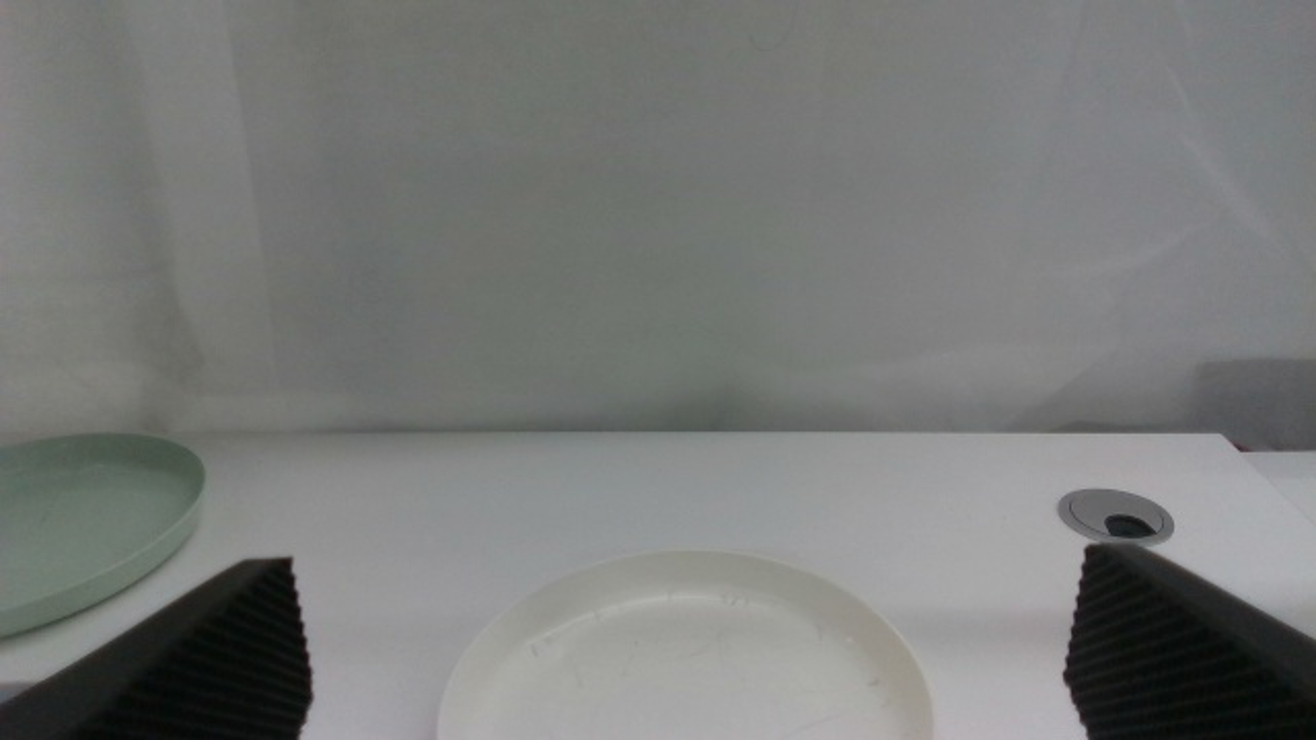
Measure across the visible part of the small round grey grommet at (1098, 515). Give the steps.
True size ≈ 5.7 cm
Edge pixels: (1059, 513), (1170, 519)
Size in the image = √((1170 − 1059)² + (519 − 513)²) = 111 px
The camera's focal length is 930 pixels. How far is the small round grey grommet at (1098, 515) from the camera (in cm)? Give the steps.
Distance = focal length × true size / size in the image = 930 × 5.7 / 111 = 47.8 cm
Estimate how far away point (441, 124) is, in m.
0.547
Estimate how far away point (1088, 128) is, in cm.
56.0
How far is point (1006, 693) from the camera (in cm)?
37.8
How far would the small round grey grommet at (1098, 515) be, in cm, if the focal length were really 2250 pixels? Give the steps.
Distance = focal length × true size / size in the image = 2250 × 5.7 / 111 = 115.5 cm
